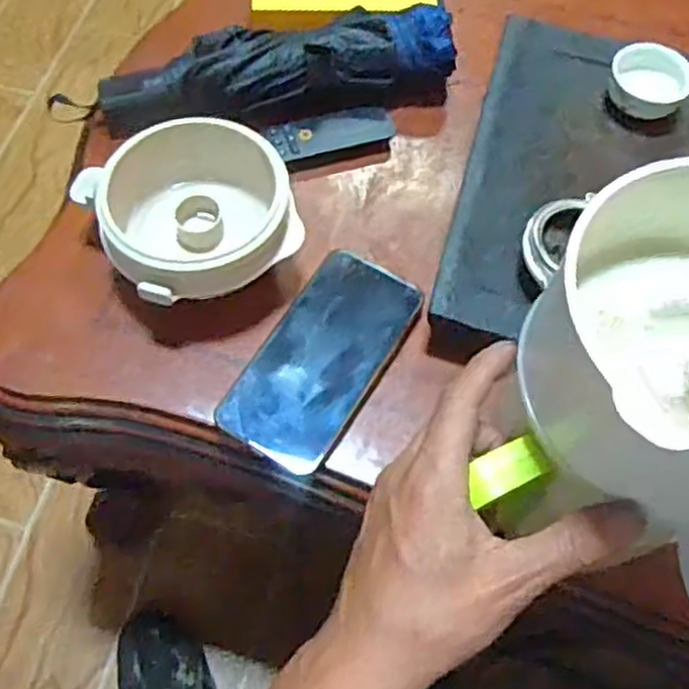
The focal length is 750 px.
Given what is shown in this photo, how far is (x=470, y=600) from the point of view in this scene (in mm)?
310

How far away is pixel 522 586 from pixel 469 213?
0.276 metres

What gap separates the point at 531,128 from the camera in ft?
1.814

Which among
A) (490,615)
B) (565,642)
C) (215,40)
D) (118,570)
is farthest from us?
(118,570)

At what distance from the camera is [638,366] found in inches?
13.08

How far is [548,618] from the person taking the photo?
2.456 feet

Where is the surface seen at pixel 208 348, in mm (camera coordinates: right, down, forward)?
(-94, 2, 509)

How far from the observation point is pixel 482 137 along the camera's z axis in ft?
1.808

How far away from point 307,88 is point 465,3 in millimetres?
212

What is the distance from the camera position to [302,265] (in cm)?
52.6

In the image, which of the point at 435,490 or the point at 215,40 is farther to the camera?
the point at 215,40

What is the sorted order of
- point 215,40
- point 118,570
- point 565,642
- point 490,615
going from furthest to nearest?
point 118,570
point 565,642
point 215,40
point 490,615

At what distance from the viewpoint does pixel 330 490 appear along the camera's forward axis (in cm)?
47.3

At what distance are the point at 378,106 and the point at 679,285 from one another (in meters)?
0.317

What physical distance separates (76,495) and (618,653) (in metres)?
0.618

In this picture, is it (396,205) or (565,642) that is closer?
(396,205)

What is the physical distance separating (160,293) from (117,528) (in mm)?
511

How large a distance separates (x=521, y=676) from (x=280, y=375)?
0.451m

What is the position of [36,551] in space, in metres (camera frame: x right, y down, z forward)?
(-0.366, 0.245, 0.869)

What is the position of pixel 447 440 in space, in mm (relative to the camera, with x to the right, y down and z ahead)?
(45, 43, 333)

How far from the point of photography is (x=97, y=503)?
2.862ft

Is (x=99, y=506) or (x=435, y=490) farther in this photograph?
(x=99, y=506)

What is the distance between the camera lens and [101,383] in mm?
471
